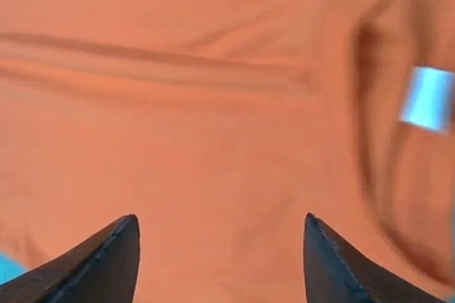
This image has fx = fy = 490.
Sideways adjustment for the orange t-shirt near [184, 51]? No need to be exact.
left by 3 cm
Tool tip moves 40 cm along its heading. Still short of the orange t-shirt near [184, 51] afterwards?
no
